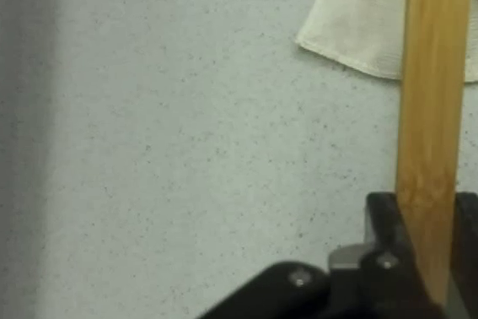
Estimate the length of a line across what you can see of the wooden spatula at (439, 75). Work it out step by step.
Real span ≈ 1.5 cm
Edges: (402, 73), (463, 77)
Span in the image = √((463 - 402)² + (77 - 73)²) = 61 px
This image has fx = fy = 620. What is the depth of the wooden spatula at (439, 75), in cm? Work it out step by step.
Distance = focal length · real span / span in the image = 620 · 1.5 / 61 = 15.2 cm
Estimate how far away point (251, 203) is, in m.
0.374
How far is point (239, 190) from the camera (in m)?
0.379
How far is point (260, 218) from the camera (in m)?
0.370
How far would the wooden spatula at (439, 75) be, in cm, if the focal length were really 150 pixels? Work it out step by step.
Distance = focal length · real span / span in the image = 150 · 1.5 / 61 = 3.7 cm
